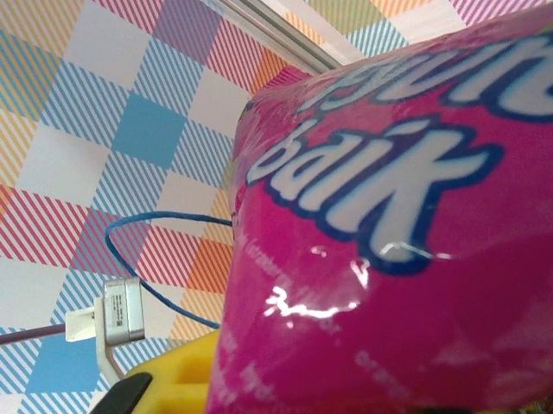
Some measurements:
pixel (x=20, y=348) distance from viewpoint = 439 millimeters.
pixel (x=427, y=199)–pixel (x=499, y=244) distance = 11 millimeters.
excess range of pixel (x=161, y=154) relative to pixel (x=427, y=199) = 463 millimeters.
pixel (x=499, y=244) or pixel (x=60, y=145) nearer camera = Pixel (x=499, y=244).
